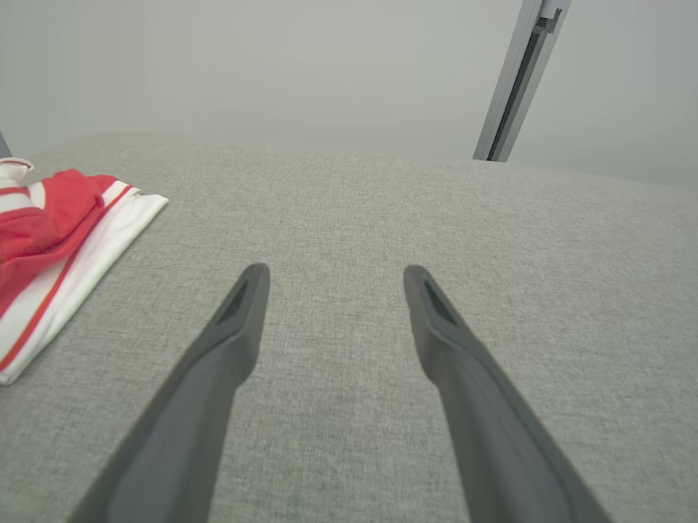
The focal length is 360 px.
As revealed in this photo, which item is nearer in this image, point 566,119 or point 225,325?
point 225,325

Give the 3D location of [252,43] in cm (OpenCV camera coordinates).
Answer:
(-16.0, -36.2, 57.4)

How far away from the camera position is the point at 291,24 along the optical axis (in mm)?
553

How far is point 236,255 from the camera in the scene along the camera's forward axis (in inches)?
8.72

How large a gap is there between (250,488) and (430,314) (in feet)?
0.330

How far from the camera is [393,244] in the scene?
0.240 metres

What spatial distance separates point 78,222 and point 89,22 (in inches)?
23.04

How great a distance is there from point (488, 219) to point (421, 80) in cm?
43.0

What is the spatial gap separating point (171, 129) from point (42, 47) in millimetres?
248

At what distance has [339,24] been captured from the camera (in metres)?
0.549

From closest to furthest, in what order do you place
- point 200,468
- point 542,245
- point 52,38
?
point 200,468 → point 542,245 → point 52,38

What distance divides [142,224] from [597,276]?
0.300 meters

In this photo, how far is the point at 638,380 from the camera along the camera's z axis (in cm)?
17.2

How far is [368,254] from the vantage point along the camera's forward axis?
0.758 feet

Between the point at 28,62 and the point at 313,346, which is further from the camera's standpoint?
the point at 28,62

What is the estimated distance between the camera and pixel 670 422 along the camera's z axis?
15.8cm

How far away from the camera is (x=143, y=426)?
0.060 meters

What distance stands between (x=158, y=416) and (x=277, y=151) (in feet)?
1.079

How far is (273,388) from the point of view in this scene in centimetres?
15.8

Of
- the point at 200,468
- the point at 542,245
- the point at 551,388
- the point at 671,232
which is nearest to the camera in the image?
the point at 200,468

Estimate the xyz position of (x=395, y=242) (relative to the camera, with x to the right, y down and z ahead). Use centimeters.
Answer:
(3.1, -1.3, 24.1)

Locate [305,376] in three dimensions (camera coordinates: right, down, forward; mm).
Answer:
(-20, 52, 164)

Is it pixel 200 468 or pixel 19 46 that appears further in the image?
pixel 19 46
